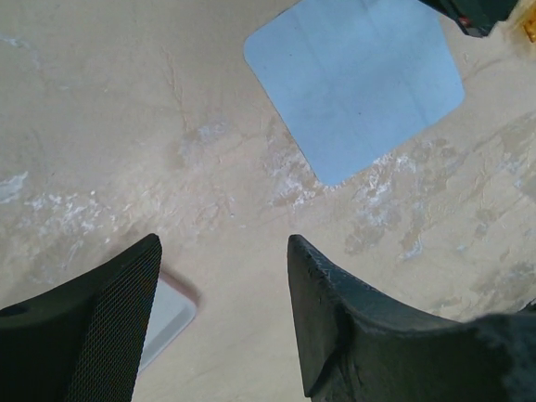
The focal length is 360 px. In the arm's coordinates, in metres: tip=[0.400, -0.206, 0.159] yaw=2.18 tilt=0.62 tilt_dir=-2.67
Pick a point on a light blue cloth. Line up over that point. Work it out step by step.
Light blue cloth: pixel (353, 66)
Where the gripper would land: (213, 175)
Error right in the picture ≈ 0.107 m
Error up in the picture ≈ 0.084 m
Picture right, in the arm's axes = (cos(yaw), sin(yaw)) = (cos(2.18), sin(2.18)) = (-0.572, 0.820)
Picture up, in the arm's axes = (-sin(yaw), cos(yaw)) = (-0.820, -0.572)
Move = error right × picture right + error up × picture up = 0.107 × (-0.572, 0.820) + 0.084 × (-0.820, -0.572) = (-0.130, 0.040) m
Target = tip + move = (0.400, -0.206) + (-0.130, 0.040) = (0.270, -0.166) m
Distance to move = √((-0.130)² + 0.040²) = 0.136 m
Lined up to begin with (within 0.02 m)? 0.136 ≥ 0.02, so no
